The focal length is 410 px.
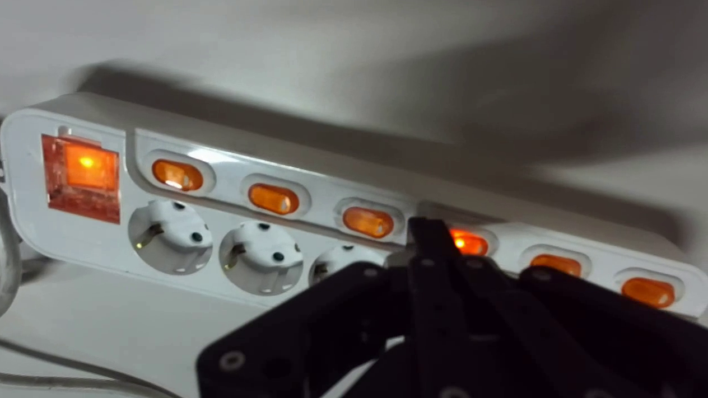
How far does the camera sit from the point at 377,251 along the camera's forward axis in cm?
18.4

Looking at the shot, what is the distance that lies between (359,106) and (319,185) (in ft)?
0.150

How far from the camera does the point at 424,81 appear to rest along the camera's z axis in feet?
0.606

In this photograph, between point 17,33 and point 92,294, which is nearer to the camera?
point 17,33

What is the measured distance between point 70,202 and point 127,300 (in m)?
0.096

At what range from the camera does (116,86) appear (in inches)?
7.83

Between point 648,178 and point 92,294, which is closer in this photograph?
point 648,178

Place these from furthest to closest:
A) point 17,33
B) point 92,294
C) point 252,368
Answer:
point 92,294 → point 17,33 → point 252,368

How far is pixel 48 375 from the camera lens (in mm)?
289

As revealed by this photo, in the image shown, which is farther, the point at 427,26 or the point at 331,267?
the point at 331,267

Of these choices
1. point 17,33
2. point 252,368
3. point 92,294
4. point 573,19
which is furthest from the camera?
point 92,294

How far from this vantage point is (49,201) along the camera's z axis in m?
0.183

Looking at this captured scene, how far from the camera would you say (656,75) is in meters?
0.176

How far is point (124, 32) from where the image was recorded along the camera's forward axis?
18.8 cm

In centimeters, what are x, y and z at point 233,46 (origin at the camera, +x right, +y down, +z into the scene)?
(-5.5, -6.9, 18.6)

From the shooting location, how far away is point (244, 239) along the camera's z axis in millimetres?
202

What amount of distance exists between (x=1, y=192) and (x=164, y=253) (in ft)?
0.278

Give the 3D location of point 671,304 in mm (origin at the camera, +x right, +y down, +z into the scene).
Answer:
(138, 46, 179)

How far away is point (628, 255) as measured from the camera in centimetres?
17.3

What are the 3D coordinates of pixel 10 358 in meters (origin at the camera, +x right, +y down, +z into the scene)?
(-0.238, 0.111, 0.286)

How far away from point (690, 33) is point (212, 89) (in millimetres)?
207

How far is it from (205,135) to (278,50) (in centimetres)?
5.0

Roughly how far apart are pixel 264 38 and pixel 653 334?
0.174 meters
